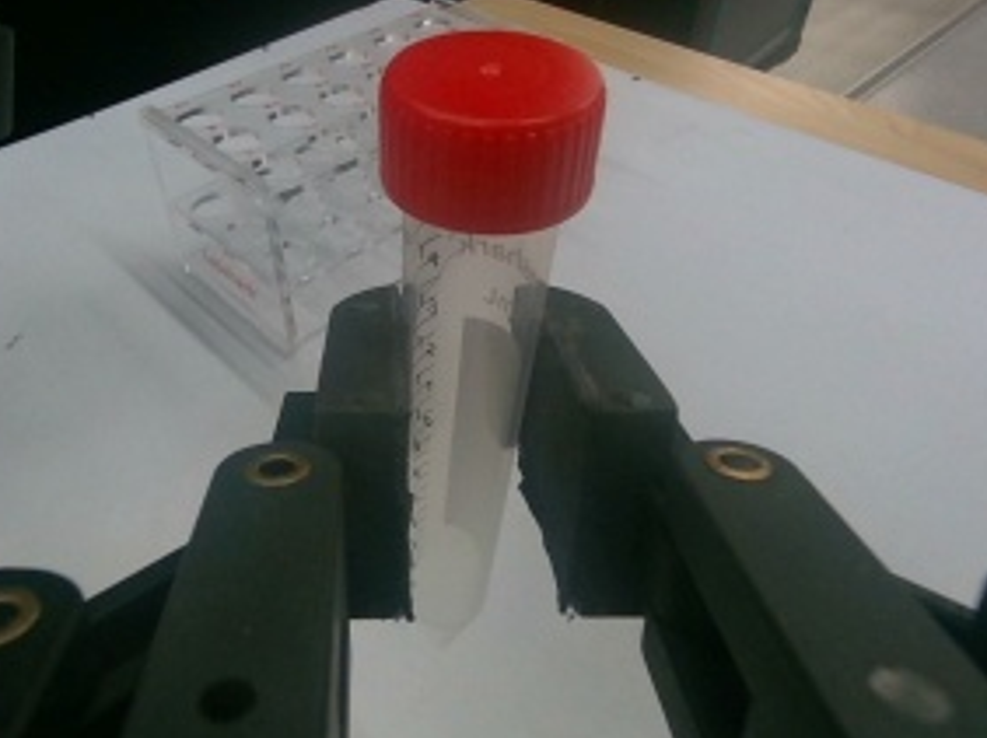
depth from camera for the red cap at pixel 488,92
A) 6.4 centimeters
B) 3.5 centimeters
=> A)
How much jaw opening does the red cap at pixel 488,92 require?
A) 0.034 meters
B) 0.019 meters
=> B)
